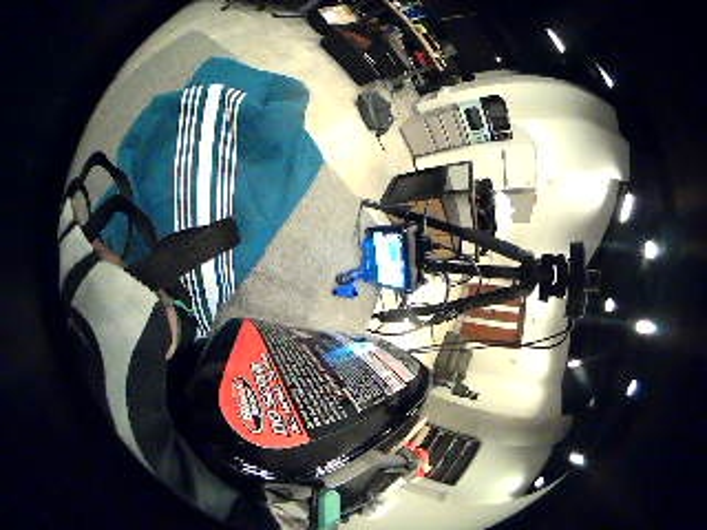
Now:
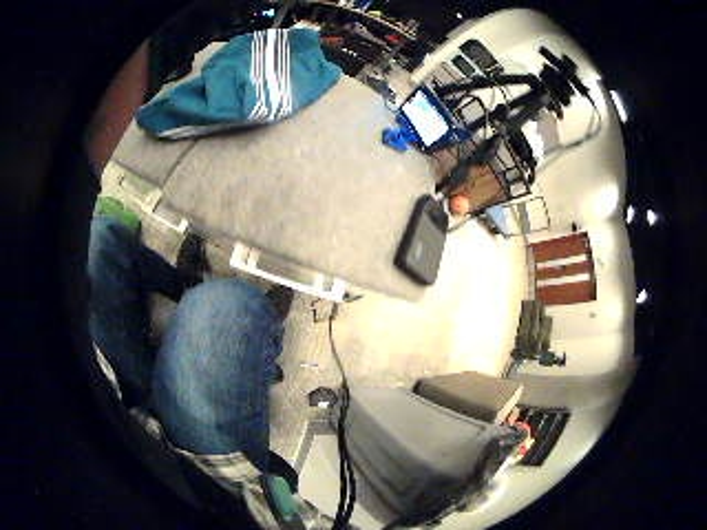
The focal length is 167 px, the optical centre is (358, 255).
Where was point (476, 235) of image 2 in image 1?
hidden
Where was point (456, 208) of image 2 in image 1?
hidden
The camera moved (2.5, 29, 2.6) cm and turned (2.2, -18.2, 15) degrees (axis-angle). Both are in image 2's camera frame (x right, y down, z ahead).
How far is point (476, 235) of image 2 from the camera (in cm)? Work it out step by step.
Same point in image 1: hidden, so can't triangulate
Estimated depth ≈ 162.5 cm
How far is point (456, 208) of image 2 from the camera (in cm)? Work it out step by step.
Same point in image 1: hidden, so can't triangulate
Estimated depth ≈ 128.9 cm
